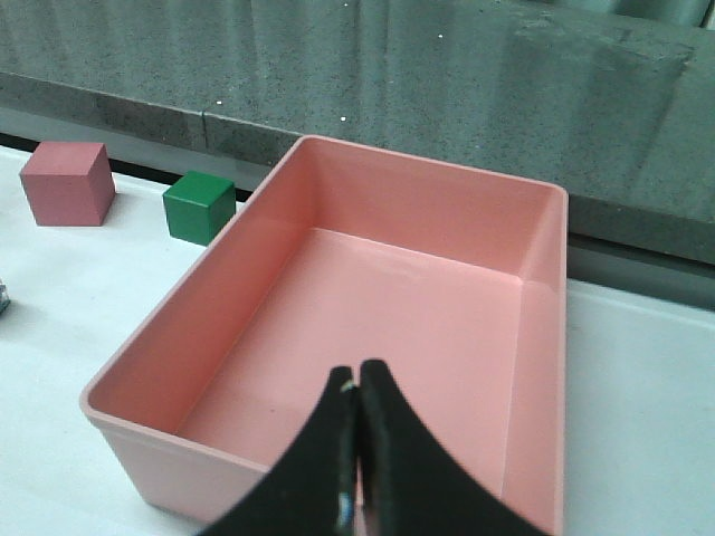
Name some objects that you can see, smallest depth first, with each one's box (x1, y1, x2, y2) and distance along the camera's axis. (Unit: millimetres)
- green cube: [163, 171, 236, 246], 506 mm
- red cube: [20, 142, 115, 226], 513 mm
- pink plastic bin: [82, 136, 568, 534], 520 mm

